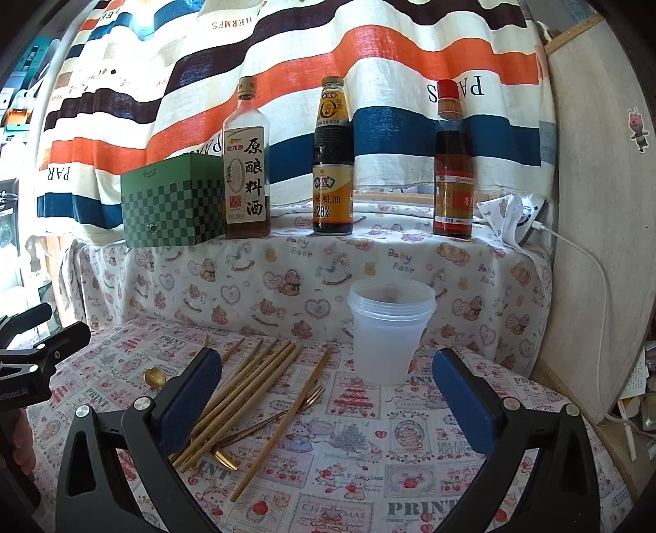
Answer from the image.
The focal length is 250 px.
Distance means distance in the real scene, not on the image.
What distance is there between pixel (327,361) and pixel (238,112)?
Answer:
14.7 in
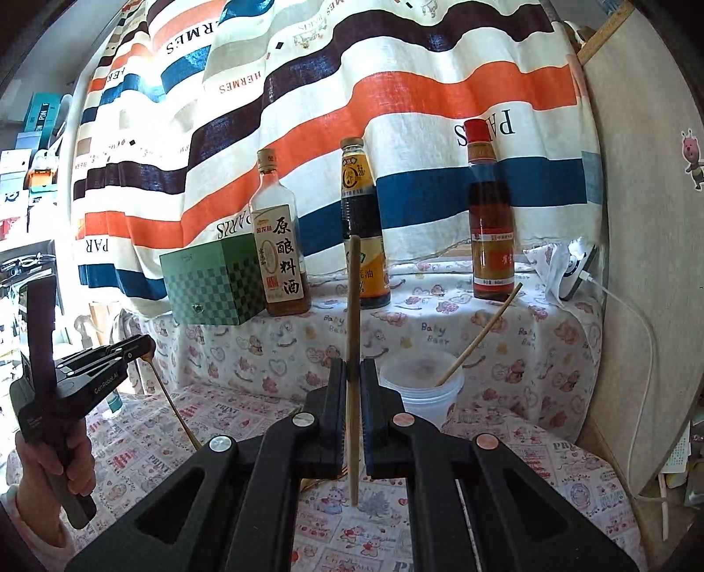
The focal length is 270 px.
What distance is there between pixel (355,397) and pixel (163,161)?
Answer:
26.1 in
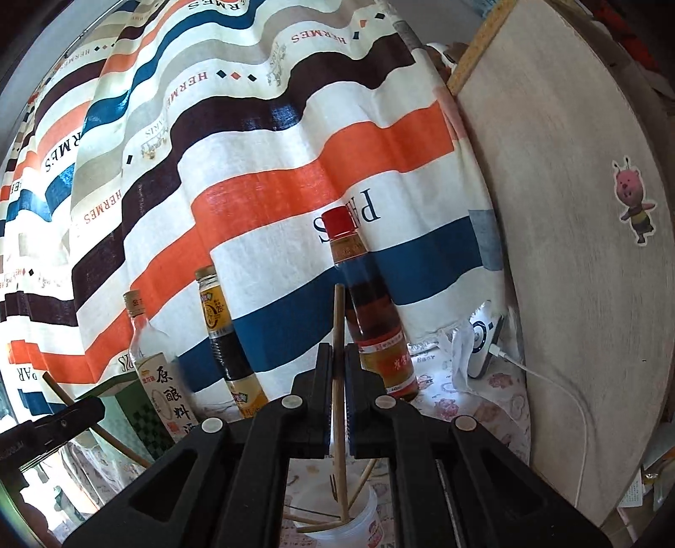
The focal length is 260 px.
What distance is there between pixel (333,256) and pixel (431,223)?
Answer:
4.9 in
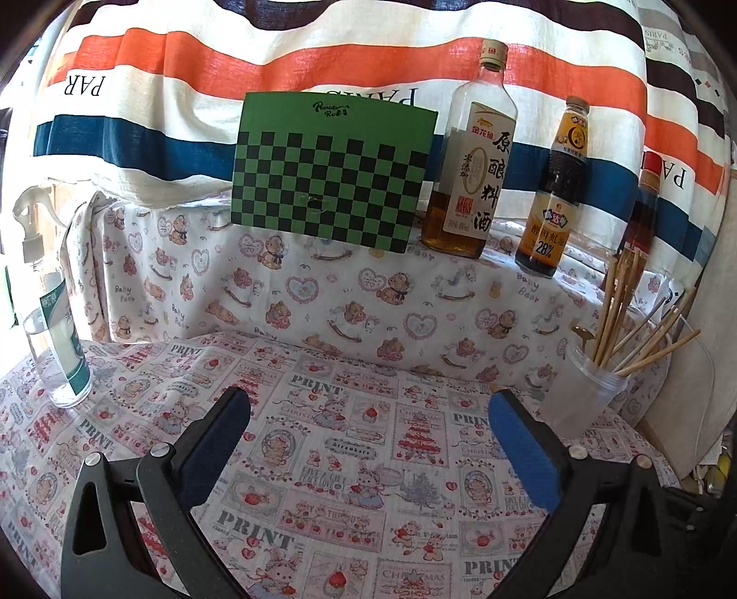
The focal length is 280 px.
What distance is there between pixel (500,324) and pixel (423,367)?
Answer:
4.0 in
